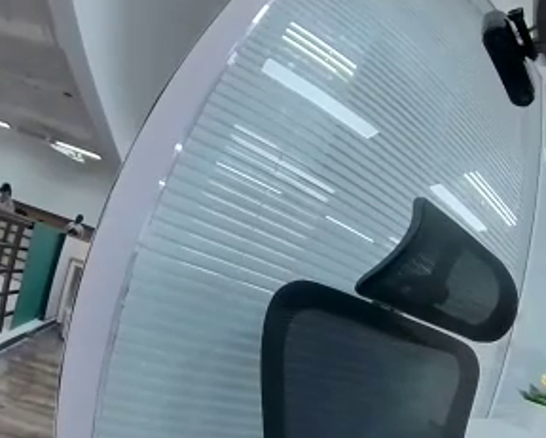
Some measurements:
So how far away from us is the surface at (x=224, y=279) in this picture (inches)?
Approximately 17.6 in.
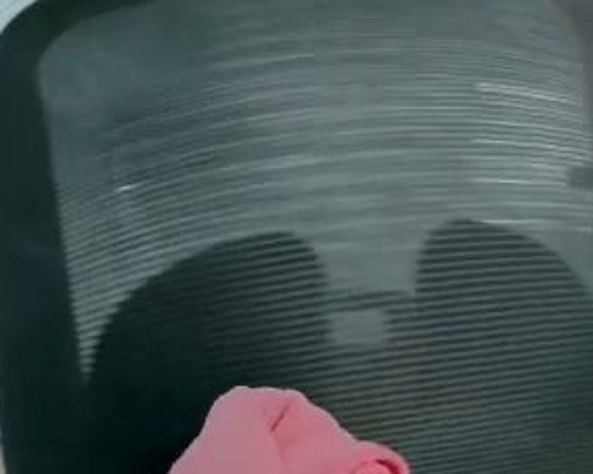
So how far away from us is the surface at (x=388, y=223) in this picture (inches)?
Approximately 6.8 in.
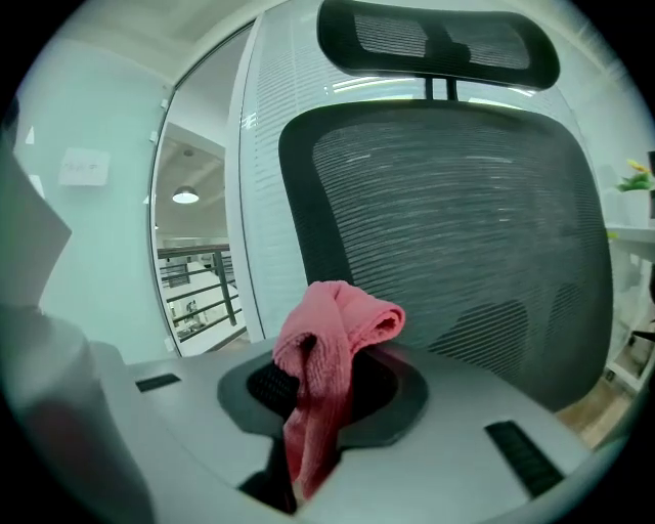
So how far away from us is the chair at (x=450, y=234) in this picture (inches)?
Approximately 5.0 in.
